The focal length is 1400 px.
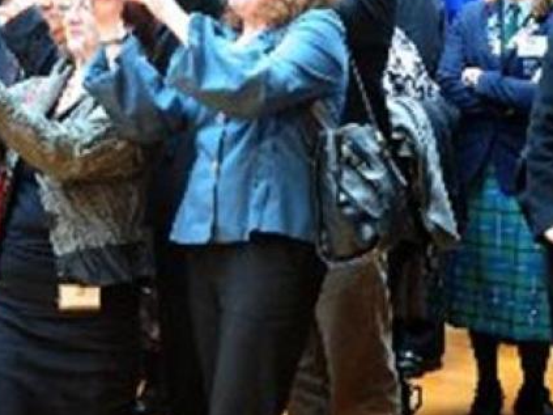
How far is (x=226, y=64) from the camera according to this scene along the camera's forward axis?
232 centimetres

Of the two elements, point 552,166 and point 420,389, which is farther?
point 420,389

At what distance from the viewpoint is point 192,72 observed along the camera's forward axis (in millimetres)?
2320

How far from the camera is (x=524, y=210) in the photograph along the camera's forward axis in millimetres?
2907

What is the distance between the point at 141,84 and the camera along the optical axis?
7.97 feet

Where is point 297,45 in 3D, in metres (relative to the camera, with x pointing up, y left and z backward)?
(0.28, -0.04, -2.40)

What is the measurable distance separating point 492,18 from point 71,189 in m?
1.93

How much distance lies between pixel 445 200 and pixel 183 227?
0.92 m

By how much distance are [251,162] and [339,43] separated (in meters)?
0.26

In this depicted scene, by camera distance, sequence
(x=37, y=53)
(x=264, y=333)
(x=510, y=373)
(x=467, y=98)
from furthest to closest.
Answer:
(x=510, y=373), (x=467, y=98), (x=37, y=53), (x=264, y=333)

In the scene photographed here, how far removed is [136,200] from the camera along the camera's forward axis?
8.90ft

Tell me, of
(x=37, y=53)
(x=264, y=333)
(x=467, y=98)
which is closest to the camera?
(x=264, y=333)

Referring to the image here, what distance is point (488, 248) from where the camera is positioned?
422cm

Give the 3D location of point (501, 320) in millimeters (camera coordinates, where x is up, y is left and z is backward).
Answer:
(-332, -660, -4198)

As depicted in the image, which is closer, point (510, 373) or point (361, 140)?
point (361, 140)

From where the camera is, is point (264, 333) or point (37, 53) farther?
point (37, 53)

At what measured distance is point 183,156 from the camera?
264cm

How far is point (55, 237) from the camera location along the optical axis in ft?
8.67

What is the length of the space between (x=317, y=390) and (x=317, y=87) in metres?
1.16

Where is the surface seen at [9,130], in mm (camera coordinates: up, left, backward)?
(141, 484, -2510)

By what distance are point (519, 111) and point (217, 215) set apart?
181 cm

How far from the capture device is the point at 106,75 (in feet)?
8.01

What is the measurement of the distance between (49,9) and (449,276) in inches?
74.7
